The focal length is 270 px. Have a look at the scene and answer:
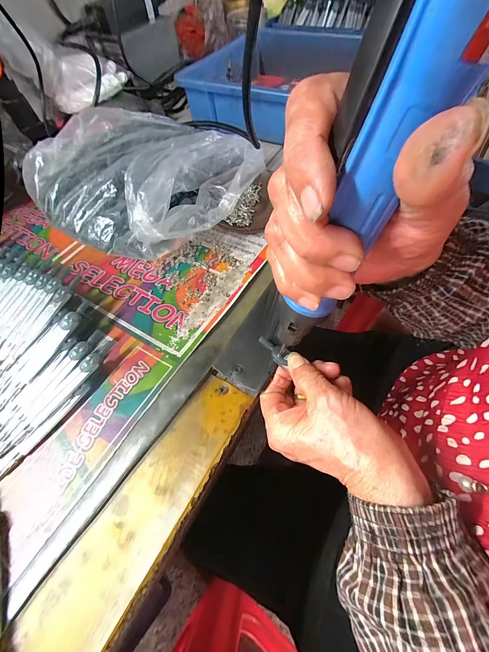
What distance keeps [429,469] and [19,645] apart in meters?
0.299

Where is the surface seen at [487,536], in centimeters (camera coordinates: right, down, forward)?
(14.0, 12.1, 15.7)

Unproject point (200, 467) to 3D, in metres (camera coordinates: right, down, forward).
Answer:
(-0.033, 0.105, 0.204)

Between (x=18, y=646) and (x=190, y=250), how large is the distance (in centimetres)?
33.7

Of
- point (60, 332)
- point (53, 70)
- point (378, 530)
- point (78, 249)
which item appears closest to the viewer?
point (378, 530)

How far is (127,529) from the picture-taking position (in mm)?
190

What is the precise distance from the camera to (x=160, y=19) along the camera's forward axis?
22.23 inches

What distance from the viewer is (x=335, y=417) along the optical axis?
17.5cm

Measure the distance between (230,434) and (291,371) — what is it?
0.231 feet

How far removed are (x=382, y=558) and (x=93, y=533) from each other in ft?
0.608

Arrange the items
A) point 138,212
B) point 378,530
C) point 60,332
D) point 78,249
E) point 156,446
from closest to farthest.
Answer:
point 378,530
point 156,446
point 60,332
point 138,212
point 78,249

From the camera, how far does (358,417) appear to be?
17.2 centimetres

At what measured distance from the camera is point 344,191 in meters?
0.105

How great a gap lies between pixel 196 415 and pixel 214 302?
0.115m

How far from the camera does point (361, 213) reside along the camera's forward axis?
11.0 centimetres

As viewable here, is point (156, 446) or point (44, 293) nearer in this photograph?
point (156, 446)

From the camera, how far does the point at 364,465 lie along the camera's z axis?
15.8 cm

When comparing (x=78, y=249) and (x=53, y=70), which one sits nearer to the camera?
(x=78, y=249)

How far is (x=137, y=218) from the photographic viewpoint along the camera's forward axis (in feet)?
0.924

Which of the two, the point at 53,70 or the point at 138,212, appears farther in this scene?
the point at 53,70

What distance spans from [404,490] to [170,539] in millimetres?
152

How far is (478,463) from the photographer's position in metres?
0.185

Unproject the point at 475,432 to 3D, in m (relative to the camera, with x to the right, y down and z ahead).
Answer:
(0.167, 0.077, 0.198)
